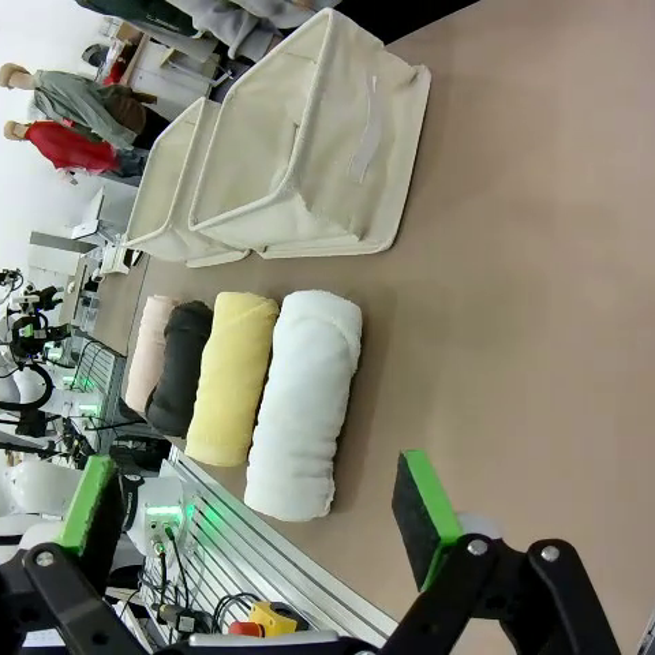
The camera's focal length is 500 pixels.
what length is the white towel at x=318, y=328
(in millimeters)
Somewhere around 204 mm.
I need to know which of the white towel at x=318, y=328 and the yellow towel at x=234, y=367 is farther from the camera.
I'd go with the yellow towel.
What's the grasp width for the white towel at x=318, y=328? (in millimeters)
75 mm or so.
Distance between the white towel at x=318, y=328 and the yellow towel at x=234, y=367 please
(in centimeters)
I get 17.6 cm.
